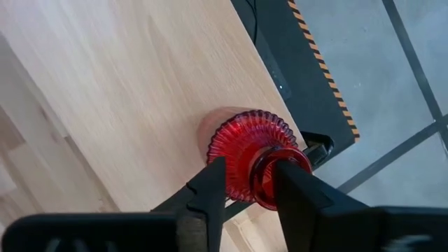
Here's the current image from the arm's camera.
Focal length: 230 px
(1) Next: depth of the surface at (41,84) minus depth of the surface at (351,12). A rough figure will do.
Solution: -1.2 m
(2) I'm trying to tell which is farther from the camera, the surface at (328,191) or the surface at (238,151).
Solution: The surface at (238,151)
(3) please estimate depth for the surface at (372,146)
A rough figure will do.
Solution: 1.4 m
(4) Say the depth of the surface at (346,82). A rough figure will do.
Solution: 1.4 m
